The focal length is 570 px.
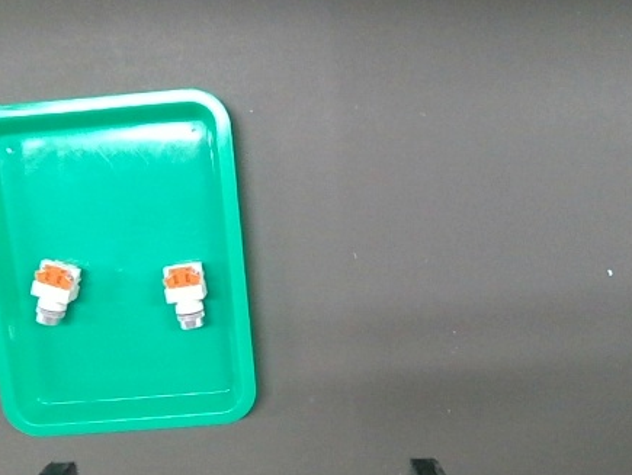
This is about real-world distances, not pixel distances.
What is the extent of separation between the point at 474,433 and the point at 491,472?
0.052 meters

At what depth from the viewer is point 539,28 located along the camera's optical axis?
0.565 m

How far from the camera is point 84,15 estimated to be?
54.2 cm

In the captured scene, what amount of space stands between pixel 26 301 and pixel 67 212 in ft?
0.343

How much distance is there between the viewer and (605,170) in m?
0.581

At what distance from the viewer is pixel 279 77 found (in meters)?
0.557

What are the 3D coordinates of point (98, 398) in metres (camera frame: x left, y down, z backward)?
(0.235, 0.174, -0.580)

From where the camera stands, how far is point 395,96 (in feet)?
1.852

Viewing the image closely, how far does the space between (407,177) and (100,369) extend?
14.82 inches

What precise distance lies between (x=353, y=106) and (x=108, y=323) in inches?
13.14

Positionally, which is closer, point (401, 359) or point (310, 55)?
point (310, 55)

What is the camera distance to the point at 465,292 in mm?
588

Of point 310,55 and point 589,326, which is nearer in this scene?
point 310,55

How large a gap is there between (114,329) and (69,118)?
0.707 feet

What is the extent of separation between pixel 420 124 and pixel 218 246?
0.233 metres

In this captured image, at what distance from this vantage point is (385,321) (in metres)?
0.587

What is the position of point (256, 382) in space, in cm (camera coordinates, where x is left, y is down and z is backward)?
(6.4, 15.5, -58.7)

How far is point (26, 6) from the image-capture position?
1.768 ft

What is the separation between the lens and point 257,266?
0.575 metres

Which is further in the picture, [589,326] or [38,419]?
[589,326]

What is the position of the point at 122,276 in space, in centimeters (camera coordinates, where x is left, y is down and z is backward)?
(20.0, 4.1, -57.0)
